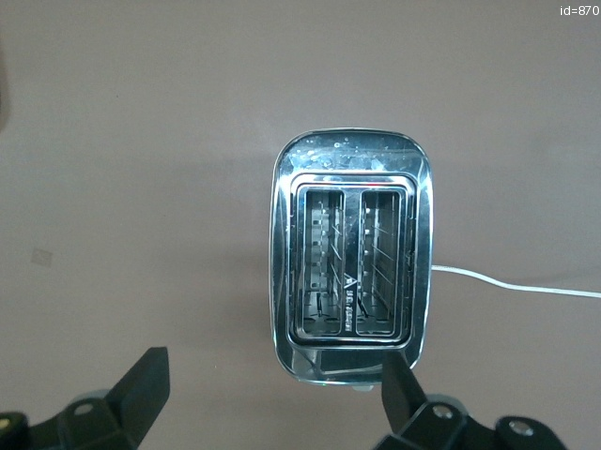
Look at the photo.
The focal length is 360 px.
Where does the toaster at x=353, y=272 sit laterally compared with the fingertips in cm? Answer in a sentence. The lateral offset of the toaster at x=353, y=272 from the gripper fingertips is 6.1 cm right.
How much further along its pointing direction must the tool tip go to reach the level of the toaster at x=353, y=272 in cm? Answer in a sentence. Depth-wise, along the approach, the toaster at x=353, y=272 lies in front of the fingers by 18.6 cm.
